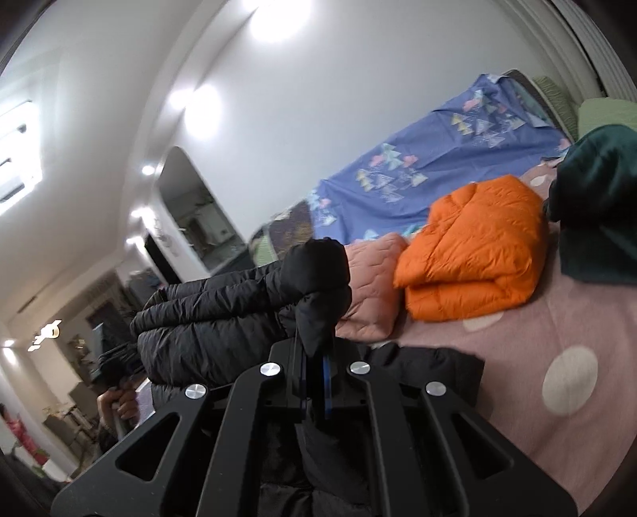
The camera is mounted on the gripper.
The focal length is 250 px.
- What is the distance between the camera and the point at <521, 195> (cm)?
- Roughly 32.4 centimetres.
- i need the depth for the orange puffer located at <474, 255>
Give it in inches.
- Roughly 11.2 inches.
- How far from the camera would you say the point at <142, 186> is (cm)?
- Roughly 266.1 centimetres.
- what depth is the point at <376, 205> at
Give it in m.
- Roughly 1.260 metres.
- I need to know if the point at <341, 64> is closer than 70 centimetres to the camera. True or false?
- False.
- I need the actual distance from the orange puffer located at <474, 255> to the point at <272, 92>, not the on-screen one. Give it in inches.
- Roughly 69.1 inches.
